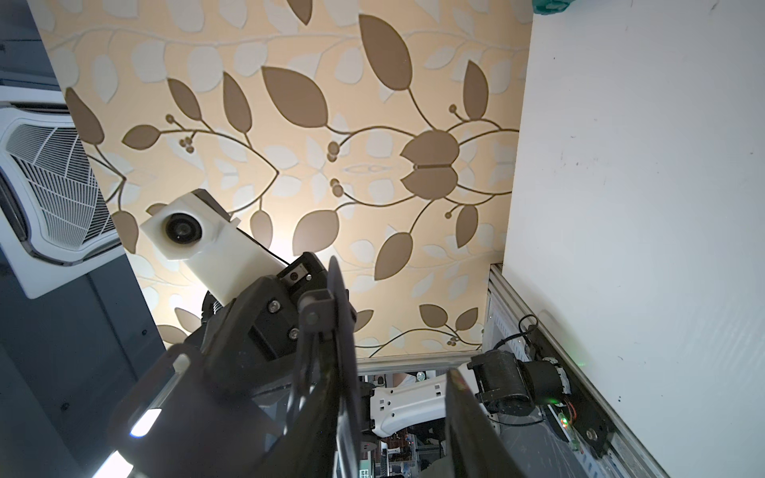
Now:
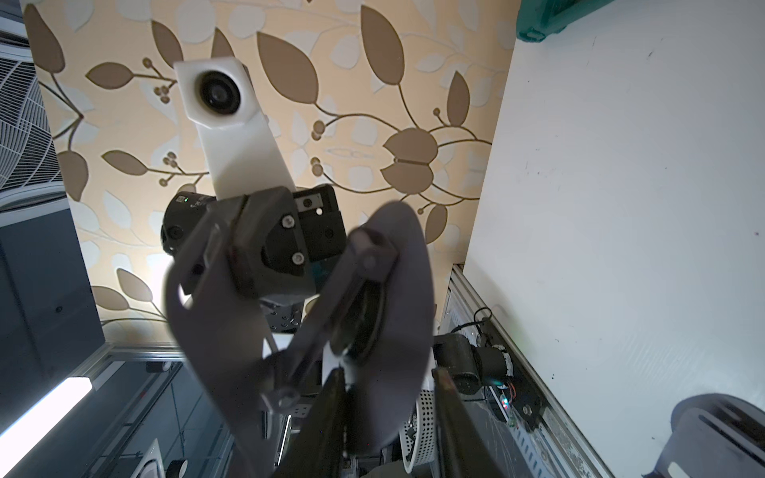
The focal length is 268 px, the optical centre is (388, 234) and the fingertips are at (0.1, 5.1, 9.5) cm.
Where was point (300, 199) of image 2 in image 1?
[287, 275]
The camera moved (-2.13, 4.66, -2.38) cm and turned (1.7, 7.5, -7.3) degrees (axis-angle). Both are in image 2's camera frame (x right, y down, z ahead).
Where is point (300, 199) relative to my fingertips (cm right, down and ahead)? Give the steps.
Same point in image 1: (287, 275)
Lens distortion: small
Corrected for the turn = (287, 275) rotated by (-1.7, -7.5, 7.3) degrees = (239, 270)
Disparity in y = 270 - 199 = 71 px
Pixels from centre = 270 - 234 = 36 px
Depth = (focal length * move down - pixels from centre * move ahead) / disparity = (268 * 4.66 - 36 * (-2.38)) / 71 = (1248.88 - (-85.68)) / 71 = 1334.56 / 71 = 18.8 cm
Right of the camera: about -6.2 cm
Down from the camera: about -2.3 cm
From the fingertips = (right, down, depth) - fingertips = (-6.2, -2.3, 18.8) - (0.1, 5.1, 9.5) = (-6.3, -7.4, 9.3) cm
Between the fingers? no
